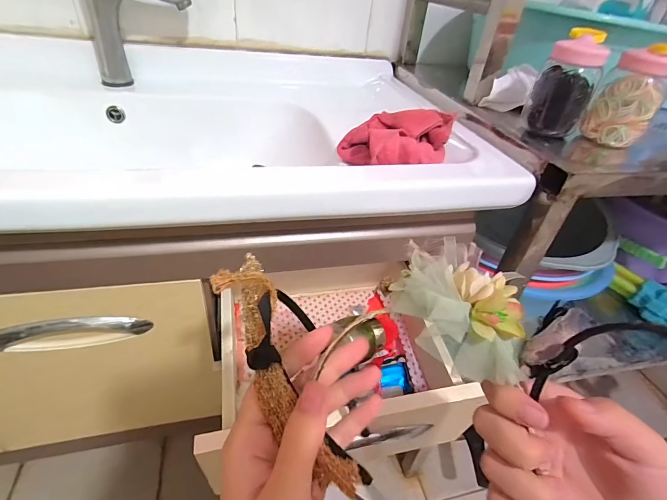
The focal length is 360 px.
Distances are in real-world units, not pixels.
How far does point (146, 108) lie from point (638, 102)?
0.708m

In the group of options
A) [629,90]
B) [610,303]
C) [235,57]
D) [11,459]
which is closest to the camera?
[629,90]

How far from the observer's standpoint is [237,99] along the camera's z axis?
70.2cm

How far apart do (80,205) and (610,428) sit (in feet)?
2.189

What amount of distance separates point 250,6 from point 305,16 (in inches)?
3.80

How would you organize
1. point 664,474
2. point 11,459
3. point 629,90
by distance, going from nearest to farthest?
point 664,474 → point 629,90 → point 11,459

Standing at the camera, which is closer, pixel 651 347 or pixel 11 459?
pixel 11 459

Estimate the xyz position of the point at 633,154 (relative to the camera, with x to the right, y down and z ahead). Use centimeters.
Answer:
(60.5, -19.2, 72.1)

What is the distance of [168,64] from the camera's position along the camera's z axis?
2.036ft

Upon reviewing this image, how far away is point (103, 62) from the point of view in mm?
566

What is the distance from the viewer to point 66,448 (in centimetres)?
54.6

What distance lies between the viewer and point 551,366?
0.188m

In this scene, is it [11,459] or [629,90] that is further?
[11,459]

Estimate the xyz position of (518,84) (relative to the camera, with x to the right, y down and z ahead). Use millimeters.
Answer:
(251, -225, 485)

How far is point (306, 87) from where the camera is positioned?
72.2 cm

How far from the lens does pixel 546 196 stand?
391mm

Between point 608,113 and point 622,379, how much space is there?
104.6cm

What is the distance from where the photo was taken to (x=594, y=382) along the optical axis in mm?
1132

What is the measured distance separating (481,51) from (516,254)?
0.906ft

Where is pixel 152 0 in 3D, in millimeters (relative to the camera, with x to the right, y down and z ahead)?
(-279, -384, 551)

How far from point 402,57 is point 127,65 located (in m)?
0.495

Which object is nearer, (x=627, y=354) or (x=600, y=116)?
(x=600, y=116)

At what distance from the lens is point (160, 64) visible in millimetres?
614
